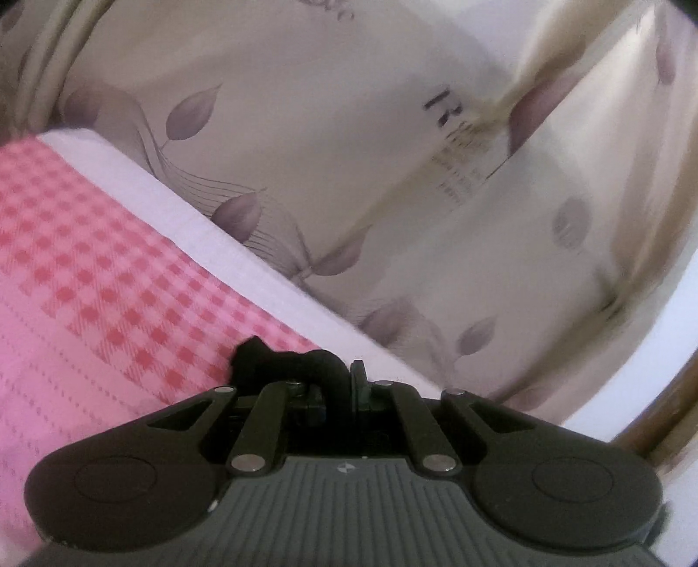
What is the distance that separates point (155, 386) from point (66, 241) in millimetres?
146

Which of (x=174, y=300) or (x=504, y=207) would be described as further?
(x=504, y=207)

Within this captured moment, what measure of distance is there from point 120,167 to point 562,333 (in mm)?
721

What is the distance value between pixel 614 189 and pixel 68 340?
2.183 ft

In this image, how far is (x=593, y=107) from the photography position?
30.5cm

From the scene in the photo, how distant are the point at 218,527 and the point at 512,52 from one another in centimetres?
47.7

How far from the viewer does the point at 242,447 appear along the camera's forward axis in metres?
0.064

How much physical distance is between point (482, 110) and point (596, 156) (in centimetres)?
20.3

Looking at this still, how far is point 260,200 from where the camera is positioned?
380 mm

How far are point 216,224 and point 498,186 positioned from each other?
365 millimetres

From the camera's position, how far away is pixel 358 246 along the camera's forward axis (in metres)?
0.395

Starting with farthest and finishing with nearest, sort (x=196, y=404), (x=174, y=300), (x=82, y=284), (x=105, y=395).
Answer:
(x=174, y=300)
(x=82, y=284)
(x=105, y=395)
(x=196, y=404)

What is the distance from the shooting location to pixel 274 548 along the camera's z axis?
3.8 cm

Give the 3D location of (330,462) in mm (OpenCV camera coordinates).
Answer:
(-3, 35, 61)

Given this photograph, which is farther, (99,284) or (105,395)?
(99,284)

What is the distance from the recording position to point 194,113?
12.64 inches

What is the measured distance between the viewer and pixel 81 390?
0.451 feet

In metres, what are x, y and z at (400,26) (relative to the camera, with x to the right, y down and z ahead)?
(0.064, -0.307, 0.280)

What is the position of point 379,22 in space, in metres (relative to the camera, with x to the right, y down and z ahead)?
(0.039, -0.310, 0.277)

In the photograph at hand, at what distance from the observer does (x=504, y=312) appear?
0.459 metres

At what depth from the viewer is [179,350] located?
0.721ft

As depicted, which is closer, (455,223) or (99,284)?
(99,284)

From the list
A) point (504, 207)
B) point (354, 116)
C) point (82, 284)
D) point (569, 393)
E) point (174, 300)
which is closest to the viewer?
point (82, 284)
